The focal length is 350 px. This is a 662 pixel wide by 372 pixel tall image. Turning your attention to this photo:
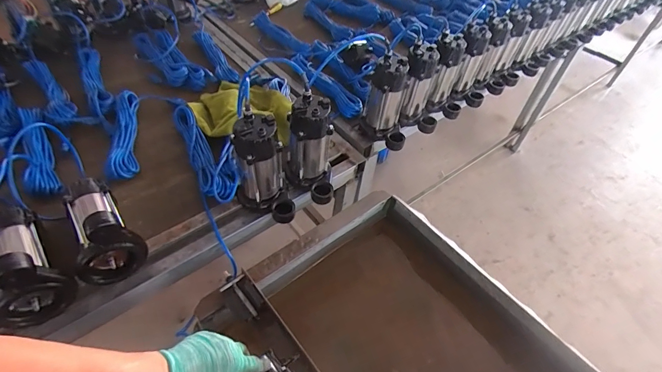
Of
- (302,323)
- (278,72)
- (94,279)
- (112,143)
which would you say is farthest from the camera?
(278,72)

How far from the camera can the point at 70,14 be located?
1.334 metres

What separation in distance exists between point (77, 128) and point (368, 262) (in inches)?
38.13

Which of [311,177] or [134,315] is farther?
[134,315]

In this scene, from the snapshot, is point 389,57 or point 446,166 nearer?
point 389,57

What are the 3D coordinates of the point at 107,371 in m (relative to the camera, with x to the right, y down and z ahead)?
(-0.260, 0.216, 0.412)

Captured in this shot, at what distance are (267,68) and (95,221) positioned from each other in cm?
87.4

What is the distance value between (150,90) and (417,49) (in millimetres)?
899

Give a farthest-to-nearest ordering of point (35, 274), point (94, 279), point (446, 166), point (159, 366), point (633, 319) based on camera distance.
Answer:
point (446, 166) → point (633, 319) → point (94, 279) → point (35, 274) → point (159, 366)

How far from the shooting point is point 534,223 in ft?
6.427

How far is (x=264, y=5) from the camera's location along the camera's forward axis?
5.969 feet

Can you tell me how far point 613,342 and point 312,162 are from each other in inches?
63.49

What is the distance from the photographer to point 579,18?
1.642 meters

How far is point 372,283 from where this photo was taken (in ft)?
3.180

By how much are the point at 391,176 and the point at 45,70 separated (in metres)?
1.736

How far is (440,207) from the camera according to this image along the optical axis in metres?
2.095

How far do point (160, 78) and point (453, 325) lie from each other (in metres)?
1.239

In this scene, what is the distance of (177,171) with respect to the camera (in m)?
0.984

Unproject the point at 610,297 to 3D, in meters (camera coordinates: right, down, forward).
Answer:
(1.343, 0.538, 1.706)

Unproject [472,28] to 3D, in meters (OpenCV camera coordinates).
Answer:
(0.471, -0.526, 1.181)

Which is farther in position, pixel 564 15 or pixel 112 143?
pixel 564 15

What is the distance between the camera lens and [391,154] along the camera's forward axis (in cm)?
225.3

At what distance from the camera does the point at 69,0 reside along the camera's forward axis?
1.372 meters
